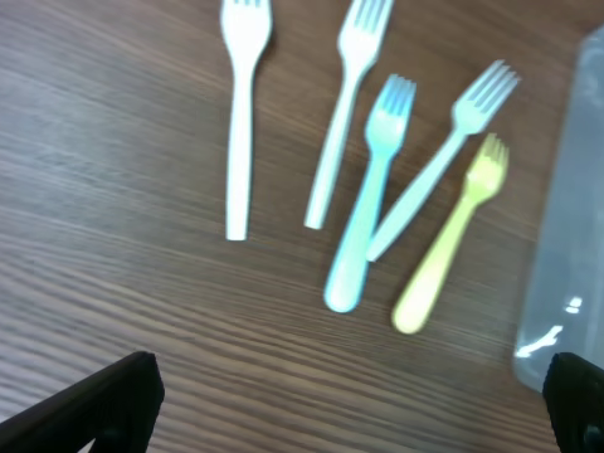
**Question:** Which one is less far from the gripper tips: the white handle at 408,205 or the white fork at 360,35?
**Answer:** white handle

